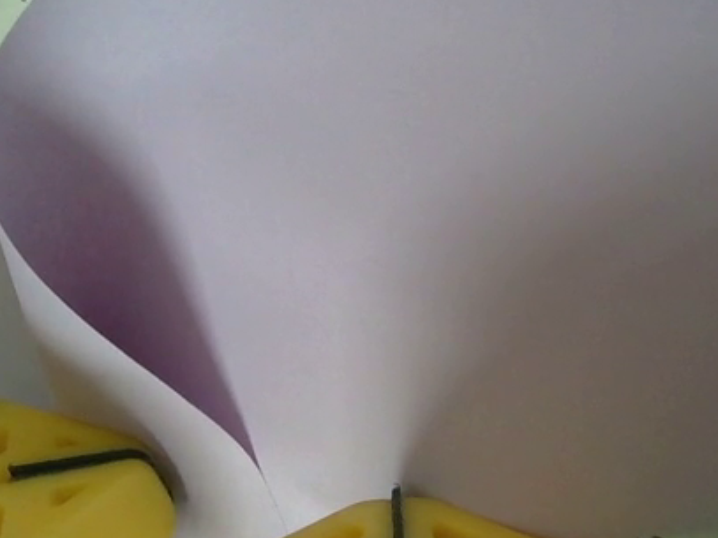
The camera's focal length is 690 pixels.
| the sheet near (561, 149) depth value | 2.7 in. |
| farther from lens, the surface at (145, 417) or the surface at (293, 200) | The surface at (145, 417). |
| est. distance the sheet near (561, 149) to the surface at (367, 179) | 0.9 in. |
| the surface at (78, 120) distance from viewpoint | 4.5 in. |
| the surface at (496, 288) z-depth | 3.0 in. |
| Distance (the surface at (293, 200), the surface at (605, 306)) | 1.6 in. |
| true distance the surface at (78, 120) to the surface at (299, 332) | 2.1 in. |
